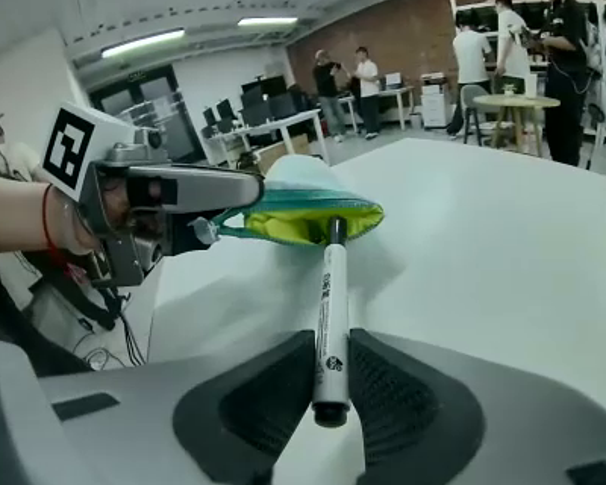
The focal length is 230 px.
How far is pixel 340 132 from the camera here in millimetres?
4098

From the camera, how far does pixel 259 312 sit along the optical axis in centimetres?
20.7

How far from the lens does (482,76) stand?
183.5cm

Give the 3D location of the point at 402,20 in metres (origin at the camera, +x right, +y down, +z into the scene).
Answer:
(1.684, -3.991, 2.796)

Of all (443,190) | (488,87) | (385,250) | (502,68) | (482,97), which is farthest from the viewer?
(488,87)

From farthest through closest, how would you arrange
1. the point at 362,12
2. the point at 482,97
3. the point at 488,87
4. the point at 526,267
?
the point at 362,12, the point at 488,87, the point at 482,97, the point at 526,267

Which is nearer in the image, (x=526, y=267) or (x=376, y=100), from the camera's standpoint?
(x=526, y=267)

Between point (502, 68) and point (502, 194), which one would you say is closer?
point (502, 194)

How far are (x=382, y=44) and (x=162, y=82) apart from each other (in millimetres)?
4728

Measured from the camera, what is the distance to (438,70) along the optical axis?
2920 millimetres

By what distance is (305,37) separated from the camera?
14.541 ft

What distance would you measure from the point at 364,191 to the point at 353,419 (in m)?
0.296

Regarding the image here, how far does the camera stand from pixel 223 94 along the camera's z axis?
4711 mm

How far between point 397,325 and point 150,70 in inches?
244.88

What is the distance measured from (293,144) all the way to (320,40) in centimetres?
392.0

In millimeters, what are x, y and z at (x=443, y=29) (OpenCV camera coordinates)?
(2231, -3506, 2427)

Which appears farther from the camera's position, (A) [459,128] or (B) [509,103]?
(A) [459,128]

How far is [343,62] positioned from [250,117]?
322.1cm

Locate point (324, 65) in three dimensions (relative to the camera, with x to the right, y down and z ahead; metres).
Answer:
(0.304, -2.981, 3.233)

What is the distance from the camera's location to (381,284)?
191mm

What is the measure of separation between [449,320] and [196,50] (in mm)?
5864

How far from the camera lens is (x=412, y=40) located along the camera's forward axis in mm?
2911

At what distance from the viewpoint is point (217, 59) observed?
169.18 inches
